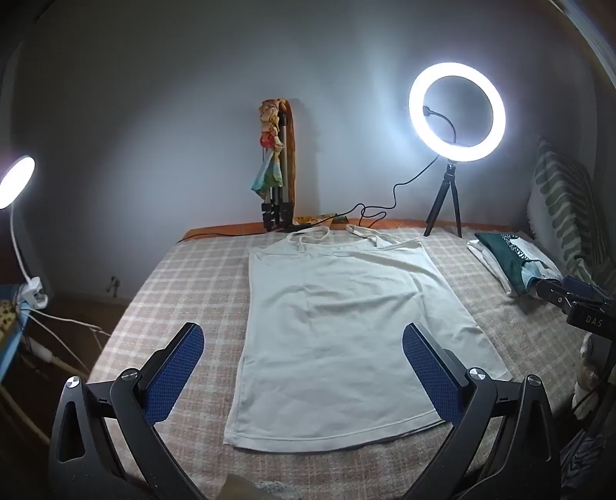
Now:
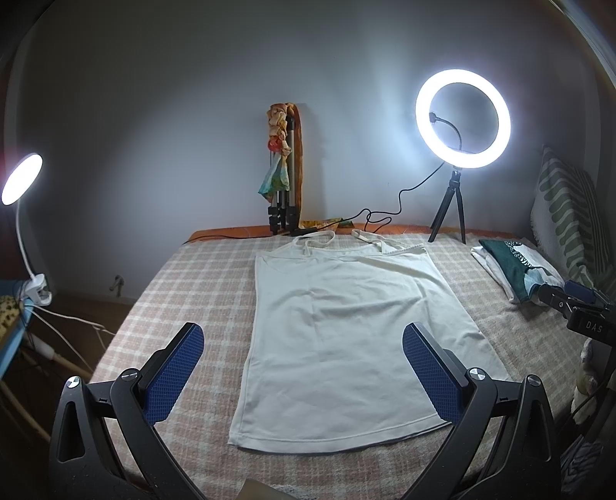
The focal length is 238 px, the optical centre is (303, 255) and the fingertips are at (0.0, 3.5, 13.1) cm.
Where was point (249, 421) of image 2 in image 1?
[245, 420]
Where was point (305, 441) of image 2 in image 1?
[301, 440]
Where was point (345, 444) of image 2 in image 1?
[342, 442]
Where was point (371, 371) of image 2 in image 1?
[367, 367]
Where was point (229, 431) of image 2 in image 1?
[224, 430]
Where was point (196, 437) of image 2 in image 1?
[192, 437]
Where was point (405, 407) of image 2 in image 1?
[402, 403]
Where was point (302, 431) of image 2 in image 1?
[297, 429]
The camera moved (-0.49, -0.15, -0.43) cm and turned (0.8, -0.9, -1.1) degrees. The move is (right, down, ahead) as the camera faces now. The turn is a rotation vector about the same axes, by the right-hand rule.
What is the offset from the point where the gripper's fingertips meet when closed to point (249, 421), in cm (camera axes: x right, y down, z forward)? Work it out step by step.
Same point in image 1: (245, 420)
Lens distortion: too large to triangulate
Estimated depth: about 21.5 cm
Right of the camera: about -6.0 cm
Down from the camera: about 18.7 cm
Offset = (right, down, depth) - fingertips = (-6.0, 18.7, 21.5) - (0.0, 3.5, 13.1) = (-6.0, 15.2, 8.4) cm
Would the fingertips close on that exact spot? no
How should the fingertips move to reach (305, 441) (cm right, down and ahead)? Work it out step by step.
Same point in image 1: (301, 440)
Lens distortion: too large to triangulate
Estimated depth: about 19.3 cm
Right of the camera: about 0.3 cm
Down from the camera: about 19.5 cm
Offset = (right, down, depth) - fingertips = (0.3, 19.5, 19.3) - (0.0, 3.5, 13.1) = (0.3, 16.0, 6.2) cm
Would the fingertips close on that exact spot? no
